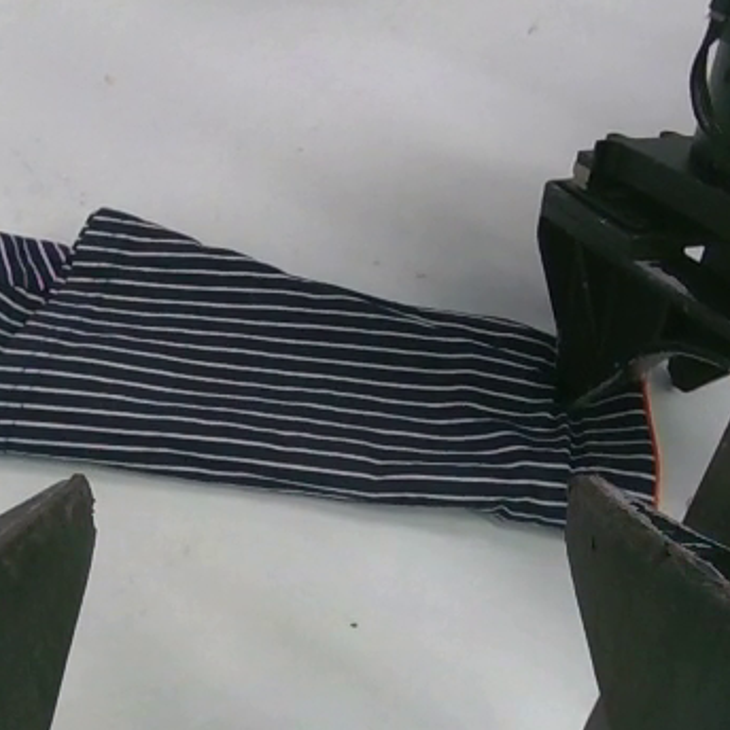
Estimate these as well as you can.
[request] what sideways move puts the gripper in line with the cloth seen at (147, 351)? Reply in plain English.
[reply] Probably 7.1 cm left.
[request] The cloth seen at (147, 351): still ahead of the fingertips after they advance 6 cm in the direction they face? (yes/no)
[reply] yes
